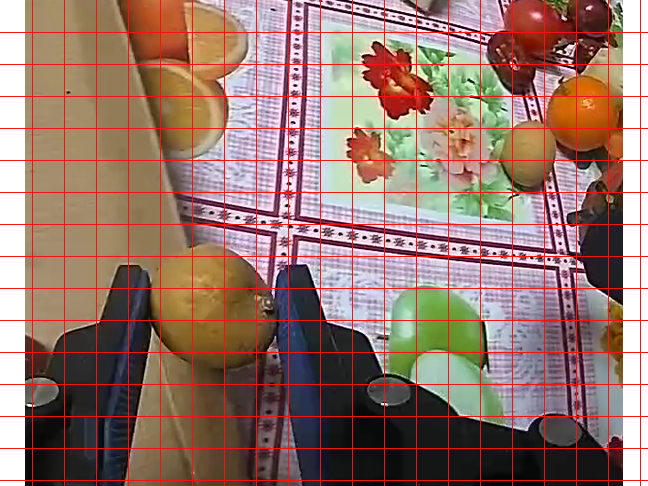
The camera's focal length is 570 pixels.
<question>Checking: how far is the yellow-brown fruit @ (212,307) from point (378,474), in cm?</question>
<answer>Just about 4.9 cm.</answer>
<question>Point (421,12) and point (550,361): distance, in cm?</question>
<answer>Just about 18.0 cm.</answer>
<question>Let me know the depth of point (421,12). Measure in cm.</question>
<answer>Estimated at 27.6 cm.</answer>
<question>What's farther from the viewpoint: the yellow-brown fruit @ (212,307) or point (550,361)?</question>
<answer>Point (550,361), by depth.</answer>
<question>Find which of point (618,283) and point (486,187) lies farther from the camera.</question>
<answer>Point (486,187) is deeper.</answer>
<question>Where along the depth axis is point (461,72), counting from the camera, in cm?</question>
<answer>It's 26.7 cm away.</answer>
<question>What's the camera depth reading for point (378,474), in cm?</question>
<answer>It's about 7.6 cm away.</answer>
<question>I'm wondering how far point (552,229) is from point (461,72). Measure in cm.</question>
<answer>Straight line: 8.8 cm.</answer>
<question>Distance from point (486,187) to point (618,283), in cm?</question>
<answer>Estimated: 12.9 cm.</answer>
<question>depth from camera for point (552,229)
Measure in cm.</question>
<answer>It's 24.4 cm away.</answer>
